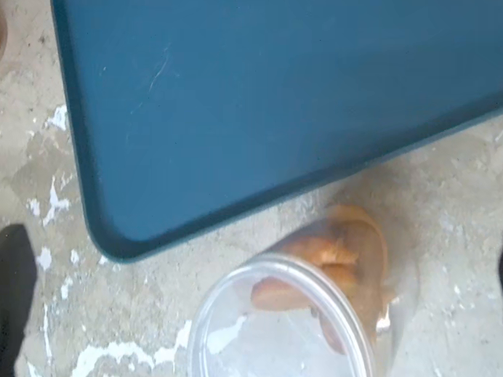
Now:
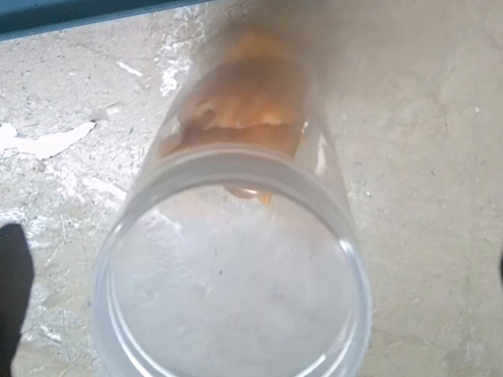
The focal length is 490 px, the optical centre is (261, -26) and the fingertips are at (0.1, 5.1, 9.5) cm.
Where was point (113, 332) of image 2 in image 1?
out of view
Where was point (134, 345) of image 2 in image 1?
out of view
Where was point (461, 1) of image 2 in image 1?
out of view
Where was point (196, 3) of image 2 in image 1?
[308, 194]
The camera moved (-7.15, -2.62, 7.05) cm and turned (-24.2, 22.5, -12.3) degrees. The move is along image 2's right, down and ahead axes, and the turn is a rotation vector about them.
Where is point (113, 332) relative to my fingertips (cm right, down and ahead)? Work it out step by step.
Same point in image 1: out of view, so can't triangulate
Estimated depth ≈ 11.6 cm
Right of the camera ≈ -3.5 cm
Down from the camera ≈ 7.9 cm
From the fingertips = (right, down, depth) - fingertips = (-3.5, 7.9, 11.6) - (0.1, 5.1, 9.5) = (-3.6, 2.8, 2.1) cm
Would the fingertips close on that exact spot? no
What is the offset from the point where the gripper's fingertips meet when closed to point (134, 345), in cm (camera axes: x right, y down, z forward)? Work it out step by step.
Same point in image 1: out of view, so can't triangulate
Estimated depth ≈ 11.7 cm
Right of the camera ≈ -3.0 cm
Down from the camera ≈ 8.3 cm
From the fingertips = (right, down, depth) - fingertips = (-3.0, 8.3, 11.7) - (0.1, 5.1, 9.5) = (-3.1, 3.2, 2.2) cm
Would the fingertips close on that exact spot? no
